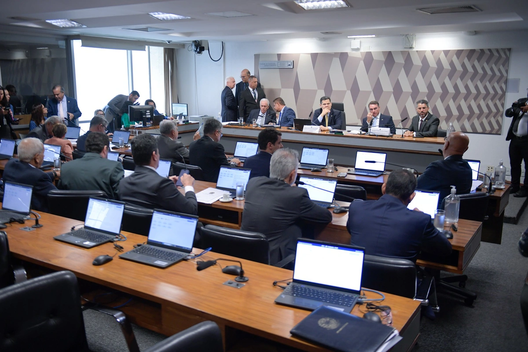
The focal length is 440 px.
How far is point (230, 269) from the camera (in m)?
2.242
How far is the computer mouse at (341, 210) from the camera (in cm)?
342.0
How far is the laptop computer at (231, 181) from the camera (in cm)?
413.7
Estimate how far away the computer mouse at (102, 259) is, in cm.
239.1
